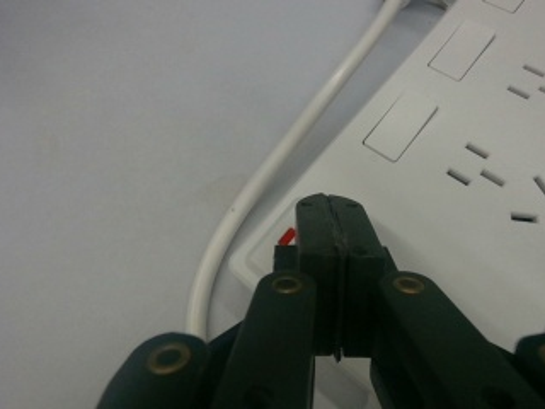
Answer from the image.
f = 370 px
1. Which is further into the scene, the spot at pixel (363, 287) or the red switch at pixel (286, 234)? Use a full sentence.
Of the spot at pixel (363, 287) and the red switch at pixel (286, 234), the one sitting further away is the red switch at pixel (286, 234).
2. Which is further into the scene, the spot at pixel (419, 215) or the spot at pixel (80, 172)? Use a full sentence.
Of the spot at pixel (419, 215) and the spot at pixel (80, 172), the one sitting further away is the spot at pixel (80, 172).
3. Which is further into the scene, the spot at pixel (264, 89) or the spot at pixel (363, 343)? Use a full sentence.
Of the spot at pixel (264, 89) and the spot at pixel (363, 343), the one sitting further away is the spot at pixel (264, 89).
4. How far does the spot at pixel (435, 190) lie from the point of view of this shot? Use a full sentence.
Measured from the camera, the spot at pixel (435, 190) is 11.8 centimetres away.
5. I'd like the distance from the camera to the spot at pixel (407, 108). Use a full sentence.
The spot at pixel (407, 108) sits 13.1 centimetres from the camera.
